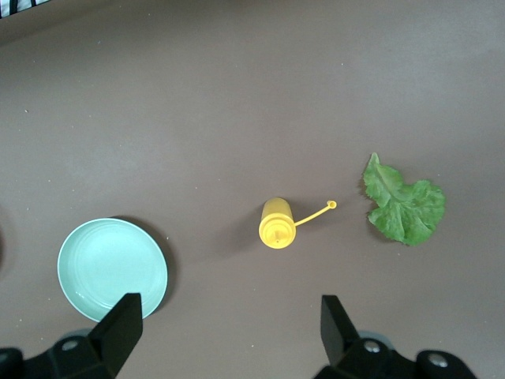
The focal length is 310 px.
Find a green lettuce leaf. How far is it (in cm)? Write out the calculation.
Position in the image: (403, 208)
Edges: (365, 187), (437, 224)
Span in the image = sqrt((437 - 365)^2 + (224 - 187)^2) = 81 px
Actual span: about 14.0 cm
Depth = focal length * actual span / span in the image = 310 * 14.0 / 81 = 53.6 cm
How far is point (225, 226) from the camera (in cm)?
53.9
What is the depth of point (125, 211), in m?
0.545
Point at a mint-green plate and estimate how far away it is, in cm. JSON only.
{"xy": [113, 269], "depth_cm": 55.2}
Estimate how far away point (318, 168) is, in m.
0.518
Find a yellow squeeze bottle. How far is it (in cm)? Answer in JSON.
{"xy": [275, 225], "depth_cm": 38.2}
